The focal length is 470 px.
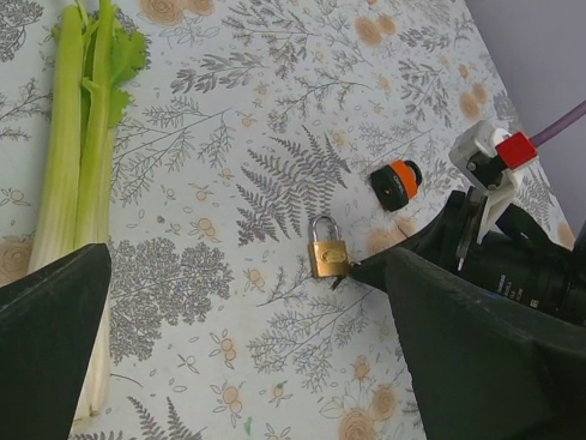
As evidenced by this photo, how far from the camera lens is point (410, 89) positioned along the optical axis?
1.889ft

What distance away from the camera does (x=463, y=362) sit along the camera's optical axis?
0.331ft

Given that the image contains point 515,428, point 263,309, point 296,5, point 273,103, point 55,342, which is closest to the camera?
point 515,428

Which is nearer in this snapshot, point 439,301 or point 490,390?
point 490,390

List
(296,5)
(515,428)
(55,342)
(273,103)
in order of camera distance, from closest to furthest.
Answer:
(515,428), (55,342), (273,103), (296,5)

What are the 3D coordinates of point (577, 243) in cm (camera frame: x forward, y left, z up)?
(32.3, -18.5, -1.5)

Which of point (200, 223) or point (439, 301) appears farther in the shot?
point (200, 223)

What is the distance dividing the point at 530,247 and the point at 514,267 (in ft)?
0.071

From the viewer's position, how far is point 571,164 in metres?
0.709

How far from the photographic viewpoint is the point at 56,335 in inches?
4.26

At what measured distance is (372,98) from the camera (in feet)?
1.746

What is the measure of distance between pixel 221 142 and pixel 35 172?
15.3cm

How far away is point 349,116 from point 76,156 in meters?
0.296

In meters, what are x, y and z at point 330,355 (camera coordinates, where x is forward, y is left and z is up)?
(0.418, -0.031, -0.117)

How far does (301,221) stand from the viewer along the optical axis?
0.434 meters

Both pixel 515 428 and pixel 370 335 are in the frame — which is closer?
pixel 515 428

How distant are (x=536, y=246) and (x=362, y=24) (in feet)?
1.095

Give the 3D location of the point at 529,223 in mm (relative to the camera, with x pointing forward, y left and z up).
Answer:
(360, -173, -2)

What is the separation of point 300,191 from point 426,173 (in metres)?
0.186

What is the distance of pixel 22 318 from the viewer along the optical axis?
0.091 metres

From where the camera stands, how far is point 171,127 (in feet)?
1.244

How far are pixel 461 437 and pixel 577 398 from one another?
40mm

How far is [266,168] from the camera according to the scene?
1.395 feet
